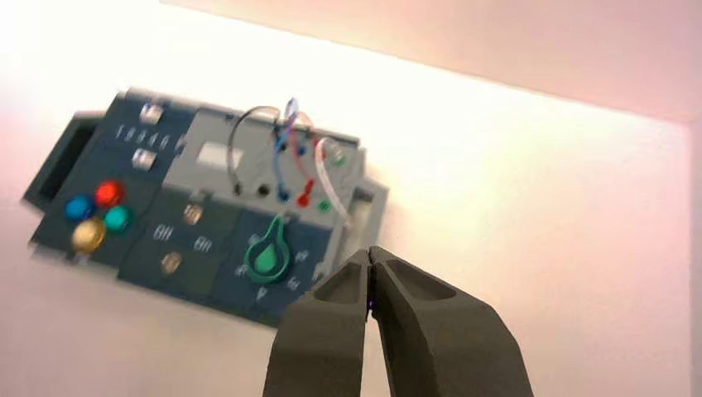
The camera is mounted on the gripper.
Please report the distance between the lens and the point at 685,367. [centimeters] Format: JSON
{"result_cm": 38}

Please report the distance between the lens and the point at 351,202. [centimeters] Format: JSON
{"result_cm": 38}

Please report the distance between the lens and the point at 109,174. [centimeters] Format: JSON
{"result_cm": 39}

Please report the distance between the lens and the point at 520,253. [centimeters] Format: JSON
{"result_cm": 43}

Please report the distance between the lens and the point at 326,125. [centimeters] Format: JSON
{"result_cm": 49}

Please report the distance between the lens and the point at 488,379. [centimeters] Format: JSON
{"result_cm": 7}

